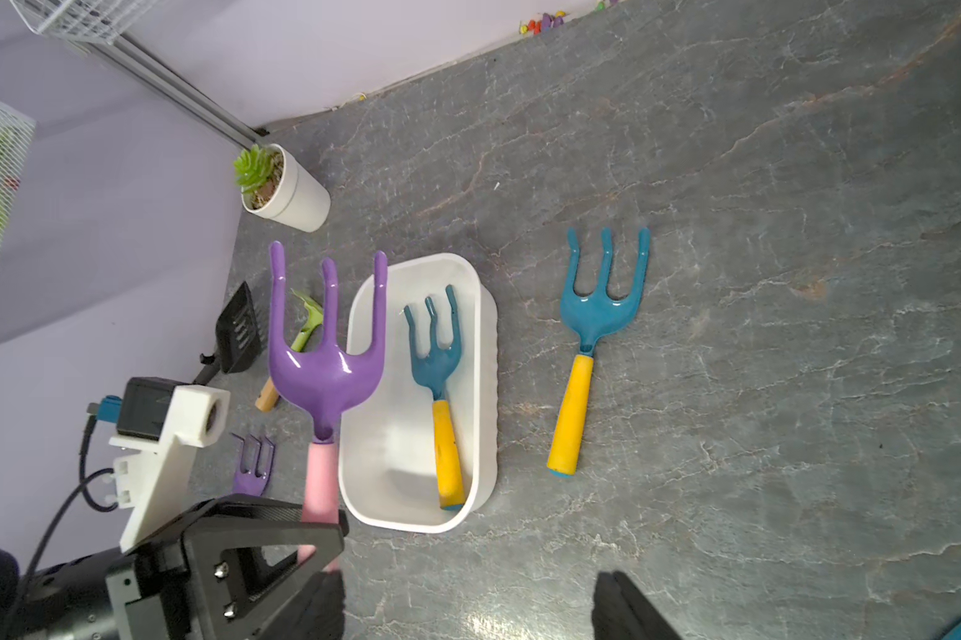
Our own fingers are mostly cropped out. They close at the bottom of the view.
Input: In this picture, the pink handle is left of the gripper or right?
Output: Should be left.
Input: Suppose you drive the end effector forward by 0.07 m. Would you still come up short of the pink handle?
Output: Yes.
